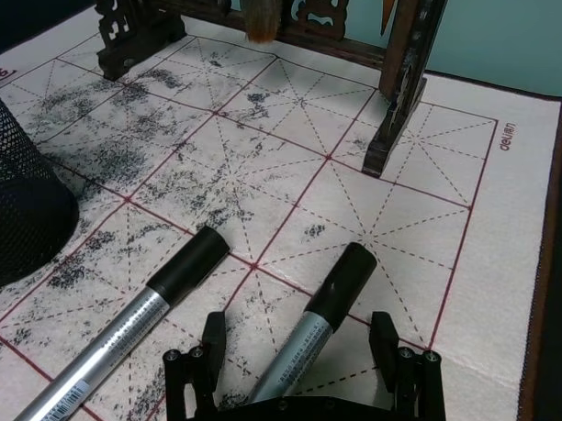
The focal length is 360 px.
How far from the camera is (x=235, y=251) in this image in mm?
208

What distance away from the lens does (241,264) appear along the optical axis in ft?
0.666

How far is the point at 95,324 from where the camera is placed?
0.600ft

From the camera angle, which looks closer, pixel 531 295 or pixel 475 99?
pixel 531 295

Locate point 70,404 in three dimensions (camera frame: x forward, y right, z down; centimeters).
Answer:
(15.2, -8.9, 8.2)

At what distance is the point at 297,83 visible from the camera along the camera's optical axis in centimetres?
31.1

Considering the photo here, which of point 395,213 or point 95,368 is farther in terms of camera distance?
point 395,213

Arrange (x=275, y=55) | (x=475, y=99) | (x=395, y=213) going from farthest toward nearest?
(x=275, y=55)
(x=475, y=99)
(x=395, y=213)

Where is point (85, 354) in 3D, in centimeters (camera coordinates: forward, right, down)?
(16.1, -8.8, 6.5)

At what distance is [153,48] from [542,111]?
0.340 metres

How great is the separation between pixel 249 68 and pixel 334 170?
14.5 cm

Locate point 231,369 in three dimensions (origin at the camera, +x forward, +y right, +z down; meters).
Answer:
(0.169, -0.023, 0.074)

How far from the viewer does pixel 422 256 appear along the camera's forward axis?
202 millimetres

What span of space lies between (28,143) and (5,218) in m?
0.041

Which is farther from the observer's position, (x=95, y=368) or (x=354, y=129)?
(x=354, y=129)

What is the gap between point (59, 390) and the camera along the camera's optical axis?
152mm

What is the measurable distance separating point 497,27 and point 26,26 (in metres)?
0.466

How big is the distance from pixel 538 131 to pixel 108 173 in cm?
30.8

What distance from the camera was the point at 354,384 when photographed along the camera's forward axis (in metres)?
0.163

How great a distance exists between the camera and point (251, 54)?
13.41 inches

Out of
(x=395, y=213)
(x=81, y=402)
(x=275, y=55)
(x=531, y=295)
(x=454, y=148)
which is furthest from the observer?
(x=275, y=55)

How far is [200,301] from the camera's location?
190 millimetres

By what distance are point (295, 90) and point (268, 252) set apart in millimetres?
160
